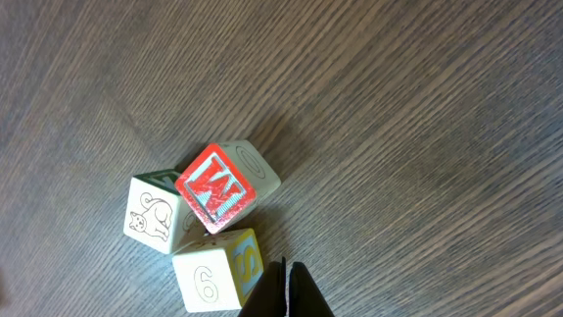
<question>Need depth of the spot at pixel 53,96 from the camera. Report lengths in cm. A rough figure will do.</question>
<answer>21cm</answer>
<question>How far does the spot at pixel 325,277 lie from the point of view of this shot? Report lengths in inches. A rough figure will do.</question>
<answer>6in</answer>
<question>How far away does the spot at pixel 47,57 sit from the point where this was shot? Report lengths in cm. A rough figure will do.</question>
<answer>21cm</answer>
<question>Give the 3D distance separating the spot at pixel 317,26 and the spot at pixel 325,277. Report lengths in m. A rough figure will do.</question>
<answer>0.12m</answer>
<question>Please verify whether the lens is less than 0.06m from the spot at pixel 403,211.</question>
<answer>No</answer>
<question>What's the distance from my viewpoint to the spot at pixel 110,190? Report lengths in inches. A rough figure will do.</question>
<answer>8in</answer>
